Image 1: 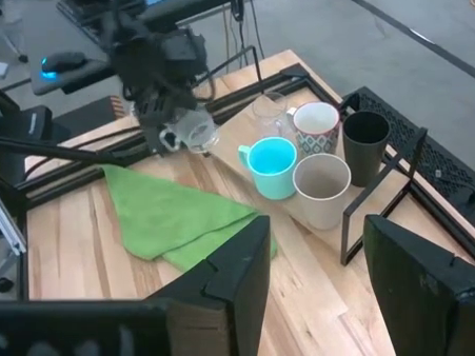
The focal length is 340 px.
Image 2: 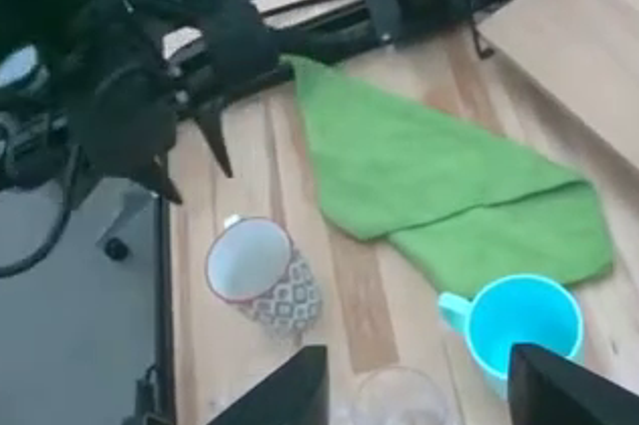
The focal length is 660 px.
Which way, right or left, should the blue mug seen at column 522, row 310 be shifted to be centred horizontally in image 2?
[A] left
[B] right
[A] left

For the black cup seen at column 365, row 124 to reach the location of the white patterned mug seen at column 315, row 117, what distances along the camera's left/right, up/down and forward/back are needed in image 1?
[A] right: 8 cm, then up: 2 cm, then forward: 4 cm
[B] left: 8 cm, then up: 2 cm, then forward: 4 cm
[B] left: 8 cm, then up: 2 cm, then forward: 4 cm

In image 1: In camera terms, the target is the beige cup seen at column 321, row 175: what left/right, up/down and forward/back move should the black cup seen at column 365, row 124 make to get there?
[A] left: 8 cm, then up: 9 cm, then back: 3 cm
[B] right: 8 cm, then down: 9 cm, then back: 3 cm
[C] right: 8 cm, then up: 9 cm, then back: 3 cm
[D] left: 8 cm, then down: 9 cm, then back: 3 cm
[D] left: 8 cm, then down: 9 cm, then back: 3 cm

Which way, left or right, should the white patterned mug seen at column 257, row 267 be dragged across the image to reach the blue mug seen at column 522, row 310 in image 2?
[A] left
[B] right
[B] right

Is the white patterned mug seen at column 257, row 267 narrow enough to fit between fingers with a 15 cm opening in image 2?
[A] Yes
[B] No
[A] Yes

